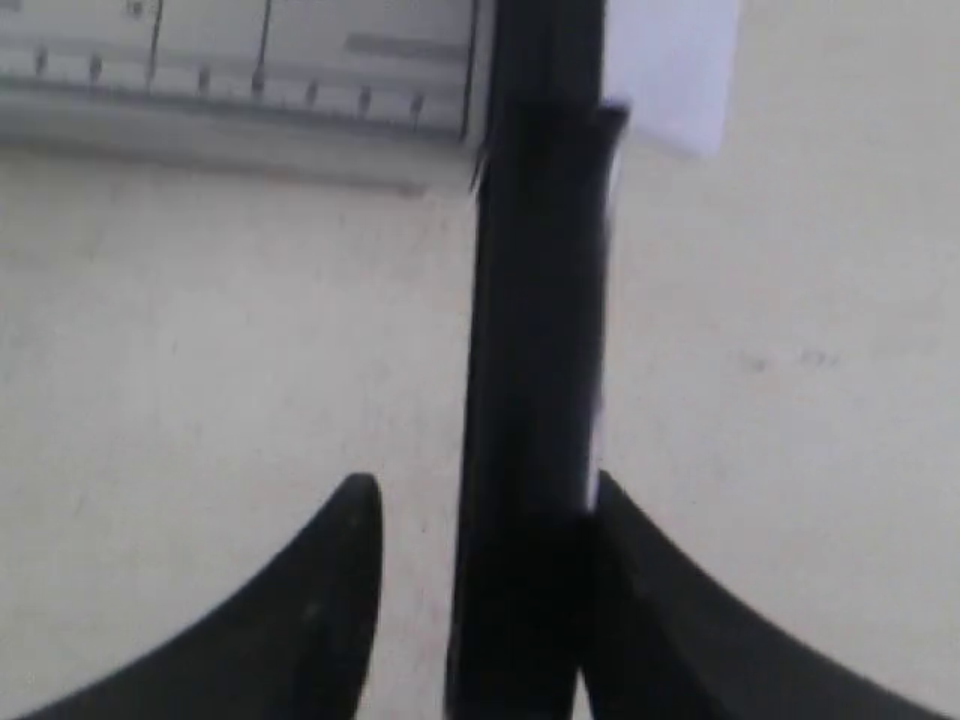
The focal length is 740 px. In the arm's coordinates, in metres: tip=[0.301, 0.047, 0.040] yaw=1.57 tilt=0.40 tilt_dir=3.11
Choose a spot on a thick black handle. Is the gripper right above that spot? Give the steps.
Thick black handle: pixel (524, 300)
Going straight down, the gripper lands at: (474, 525)
Offset right in the picture ≈ 0.005 m
Offset up in the picture ≈ 0.034 m
Picture right, in the arm's axes = (cos(yaw), sin(yaw)) = (cos(1.57), sin(1.57)) = (0.001, 1.000)
Picture up, in the arm's axes = (-sin(yaw), cos(yaw)) = (-1.000, 0.001)
Move = offset right × picture right + offset up × picture up = 0.005 × (0.001, 1.000) + 0.034 × (-1.000, 0.001) = (-0.034, 0.005) m
Goal = tip + move = (0.301, 0.047) + (-0.034, 0.005) = (0.267, 0.052) m
Length of the move = √((-0.034)² + 0.005²) = 0.034 m
Lined up (within 0.02 m)? 0.034 ≥ 0.02, so no
